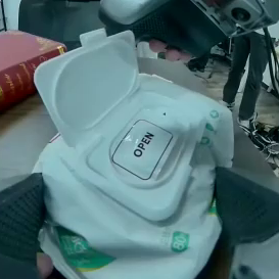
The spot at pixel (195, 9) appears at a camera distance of 11.6 cm.
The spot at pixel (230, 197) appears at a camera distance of 8.1 cm.
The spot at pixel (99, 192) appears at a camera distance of 8.4 cm.
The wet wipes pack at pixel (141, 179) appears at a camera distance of 9.1 cm.
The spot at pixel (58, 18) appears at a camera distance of 46.1 cm.
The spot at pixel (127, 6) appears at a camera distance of 7.6 cm.
